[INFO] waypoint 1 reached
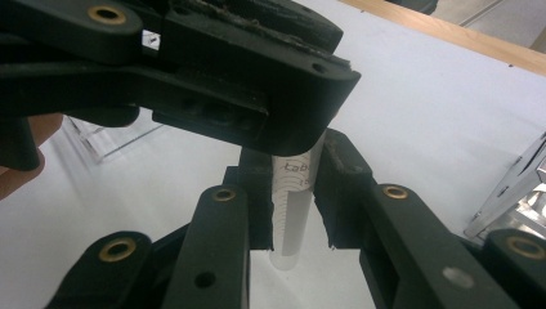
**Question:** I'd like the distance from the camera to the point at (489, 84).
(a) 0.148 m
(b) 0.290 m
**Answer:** b

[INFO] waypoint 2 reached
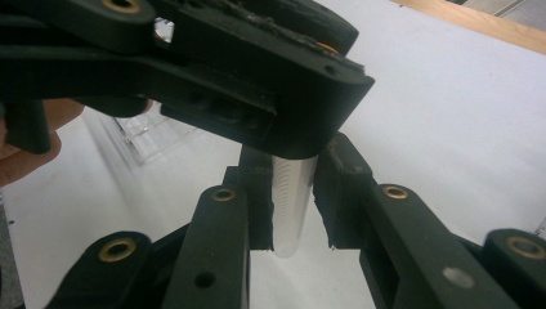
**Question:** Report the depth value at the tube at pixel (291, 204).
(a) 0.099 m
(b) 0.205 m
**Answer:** a

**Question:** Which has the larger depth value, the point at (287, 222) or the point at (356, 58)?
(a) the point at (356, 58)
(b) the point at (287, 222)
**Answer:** a

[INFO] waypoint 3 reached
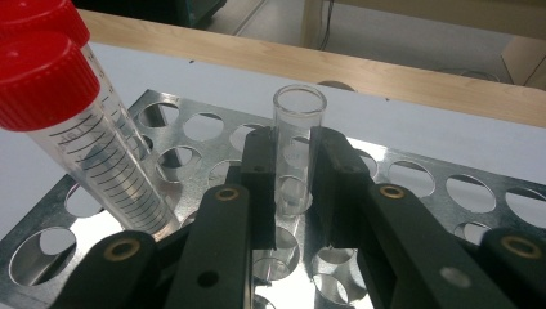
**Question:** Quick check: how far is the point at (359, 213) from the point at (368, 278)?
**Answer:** 0.017 m

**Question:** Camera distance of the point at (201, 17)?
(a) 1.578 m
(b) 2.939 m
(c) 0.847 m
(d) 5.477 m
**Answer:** a

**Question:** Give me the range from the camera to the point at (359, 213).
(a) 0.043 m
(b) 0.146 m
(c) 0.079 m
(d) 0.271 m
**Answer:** c

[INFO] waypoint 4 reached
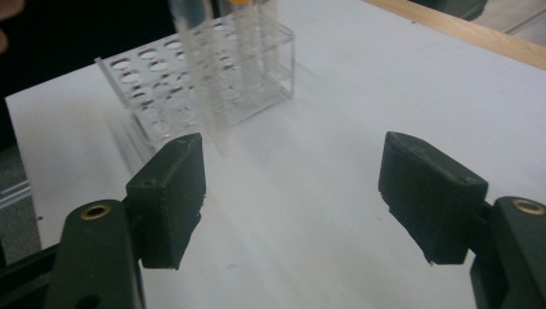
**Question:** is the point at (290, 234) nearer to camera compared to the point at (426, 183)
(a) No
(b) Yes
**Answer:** a

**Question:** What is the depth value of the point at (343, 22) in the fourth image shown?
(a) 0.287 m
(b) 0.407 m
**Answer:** b

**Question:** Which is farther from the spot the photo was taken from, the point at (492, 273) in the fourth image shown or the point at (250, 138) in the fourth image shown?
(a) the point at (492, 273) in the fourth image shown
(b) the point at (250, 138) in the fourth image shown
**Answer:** b

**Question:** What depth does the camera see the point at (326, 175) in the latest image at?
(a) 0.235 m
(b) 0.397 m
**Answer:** a

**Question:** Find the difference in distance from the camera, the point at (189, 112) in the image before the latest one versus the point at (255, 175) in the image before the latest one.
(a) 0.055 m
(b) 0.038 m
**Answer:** a

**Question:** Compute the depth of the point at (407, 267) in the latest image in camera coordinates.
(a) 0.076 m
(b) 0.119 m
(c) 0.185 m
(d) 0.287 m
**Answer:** c

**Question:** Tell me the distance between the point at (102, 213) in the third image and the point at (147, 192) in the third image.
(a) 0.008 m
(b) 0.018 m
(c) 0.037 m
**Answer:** c

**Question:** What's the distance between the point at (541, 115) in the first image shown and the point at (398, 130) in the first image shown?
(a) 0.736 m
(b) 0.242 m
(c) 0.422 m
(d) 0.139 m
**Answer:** d

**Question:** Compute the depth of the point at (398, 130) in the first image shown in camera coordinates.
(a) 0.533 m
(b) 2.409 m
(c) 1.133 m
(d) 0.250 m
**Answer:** d

